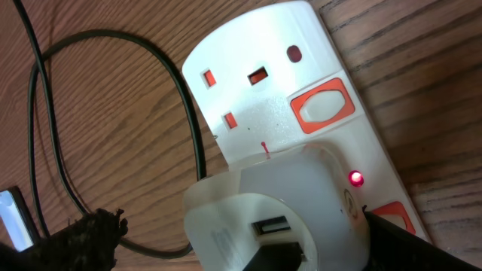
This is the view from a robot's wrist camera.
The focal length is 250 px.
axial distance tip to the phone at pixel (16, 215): 17.1 cm
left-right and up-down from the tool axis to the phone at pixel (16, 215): 29.3 cm to the left and 15.8 cm down
